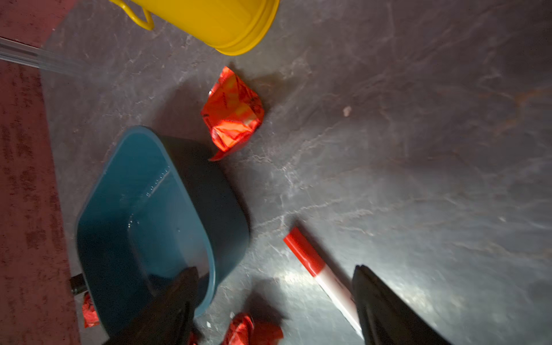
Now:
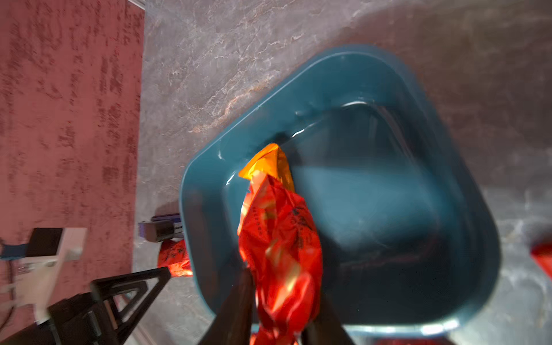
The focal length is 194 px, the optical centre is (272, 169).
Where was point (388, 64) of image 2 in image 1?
[153, 141]
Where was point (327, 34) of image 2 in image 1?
[168, 95]
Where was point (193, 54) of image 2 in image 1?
[87, 113]
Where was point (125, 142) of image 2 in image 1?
[47, 201]
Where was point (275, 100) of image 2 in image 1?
[117, 164]
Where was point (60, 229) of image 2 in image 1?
moved
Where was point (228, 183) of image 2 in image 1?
[131, 224]
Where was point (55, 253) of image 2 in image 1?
out of view
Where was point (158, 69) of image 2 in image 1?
[62, 128]
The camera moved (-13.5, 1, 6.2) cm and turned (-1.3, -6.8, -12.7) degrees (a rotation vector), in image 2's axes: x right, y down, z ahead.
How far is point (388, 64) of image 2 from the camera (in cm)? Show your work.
Same point in image 1: (153, 141)
Lens distortion: small, but non-square pixels can throw off triangulation
Depth ≈ 10.7 cm
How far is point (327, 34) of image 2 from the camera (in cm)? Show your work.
Same point in image 1: (168, 95)
Lens distortion: small, but non-square pixels can throw off triangulation
Depth ≈ 19.6 cm
